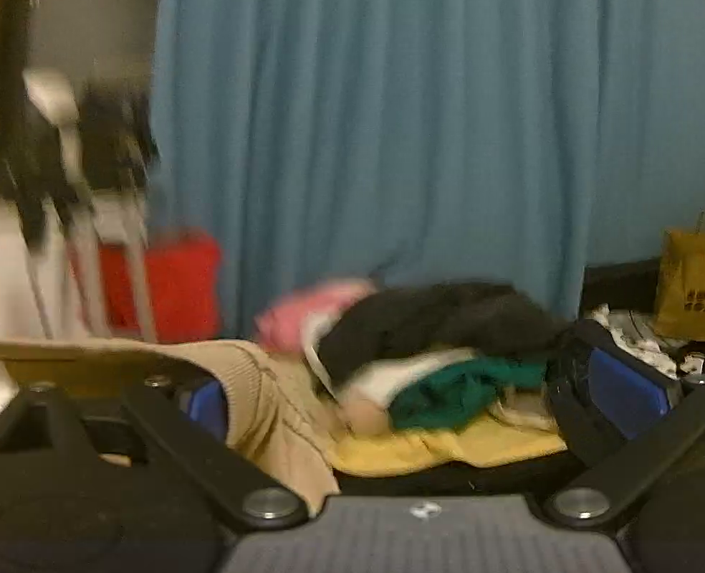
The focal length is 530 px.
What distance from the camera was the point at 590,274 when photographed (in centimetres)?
142.2

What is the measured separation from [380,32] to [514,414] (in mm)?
942

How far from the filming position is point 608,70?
127.4 centimetres

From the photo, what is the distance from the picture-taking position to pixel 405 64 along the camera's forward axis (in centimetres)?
125.7

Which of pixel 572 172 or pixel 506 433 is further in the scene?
pixel 572 172

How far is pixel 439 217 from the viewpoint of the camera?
1.360 m

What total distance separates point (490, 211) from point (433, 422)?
0.648 m

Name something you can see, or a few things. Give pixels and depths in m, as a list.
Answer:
- blue curtain [440, 29]: 1.229 m
- blurred rack [75, 237]: 0.763 m
- red cloth [168, 280]: 0.970 m

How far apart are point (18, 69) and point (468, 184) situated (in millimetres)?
1451

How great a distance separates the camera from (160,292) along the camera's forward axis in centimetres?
97.7

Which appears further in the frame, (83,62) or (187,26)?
(83,62)

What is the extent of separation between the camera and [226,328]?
1330 millimetres

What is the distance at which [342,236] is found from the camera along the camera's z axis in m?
1.362

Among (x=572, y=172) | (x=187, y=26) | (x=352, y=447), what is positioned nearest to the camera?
(x=352, y=447)

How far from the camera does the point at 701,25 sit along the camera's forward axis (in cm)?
124.6

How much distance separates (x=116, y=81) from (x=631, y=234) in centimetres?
162.2

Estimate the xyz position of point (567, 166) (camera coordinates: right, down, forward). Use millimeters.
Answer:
(585, -326, 1345)

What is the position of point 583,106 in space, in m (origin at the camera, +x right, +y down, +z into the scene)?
(0.618, -0.482, 1.277)
